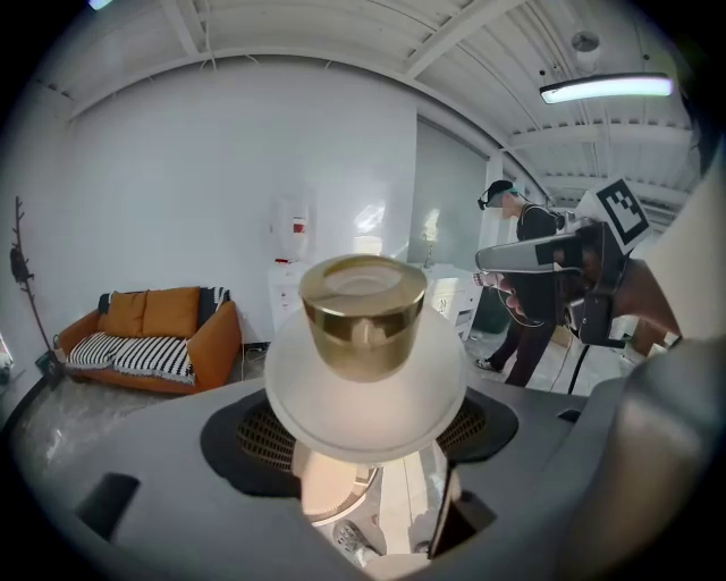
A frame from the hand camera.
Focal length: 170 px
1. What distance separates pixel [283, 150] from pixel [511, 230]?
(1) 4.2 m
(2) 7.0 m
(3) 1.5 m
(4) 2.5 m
(1)
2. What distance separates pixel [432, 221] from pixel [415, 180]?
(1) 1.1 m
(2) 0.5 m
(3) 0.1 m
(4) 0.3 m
(2)
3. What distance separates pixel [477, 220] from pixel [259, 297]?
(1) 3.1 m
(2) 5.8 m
(1)
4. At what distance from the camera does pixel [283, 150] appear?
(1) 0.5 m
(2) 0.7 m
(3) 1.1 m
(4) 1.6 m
(3)
